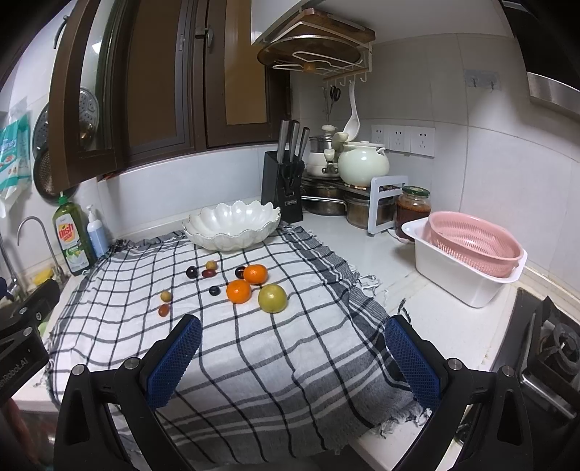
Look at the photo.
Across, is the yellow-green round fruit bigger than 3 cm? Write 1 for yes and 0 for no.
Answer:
1
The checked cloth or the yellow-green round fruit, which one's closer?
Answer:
The checked cloth
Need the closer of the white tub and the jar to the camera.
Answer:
The white tub
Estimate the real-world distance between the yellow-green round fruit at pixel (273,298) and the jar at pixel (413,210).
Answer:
44.2 cm
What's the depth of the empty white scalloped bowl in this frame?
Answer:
70.0 cm
